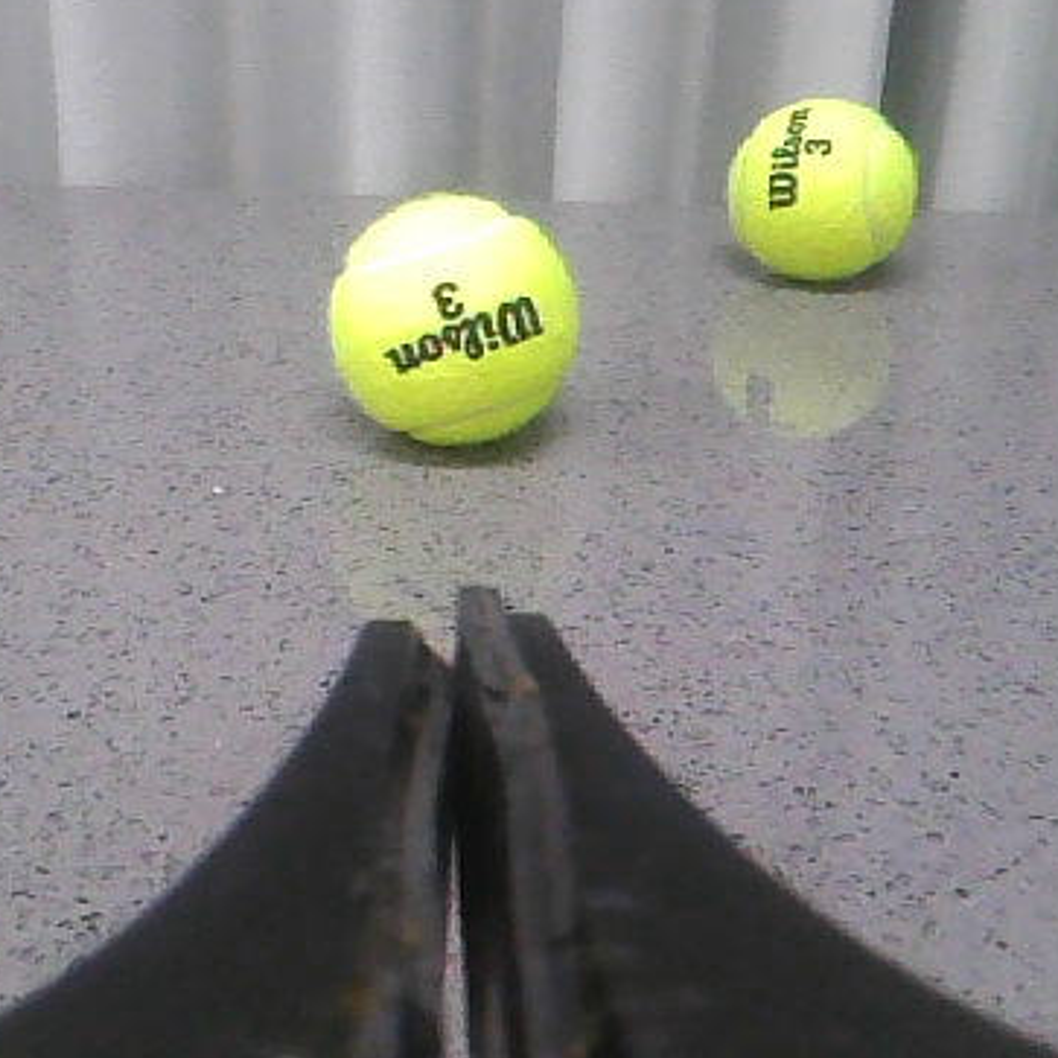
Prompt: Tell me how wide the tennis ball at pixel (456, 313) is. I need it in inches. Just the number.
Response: 2.5

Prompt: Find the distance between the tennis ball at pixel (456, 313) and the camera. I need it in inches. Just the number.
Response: 14.3

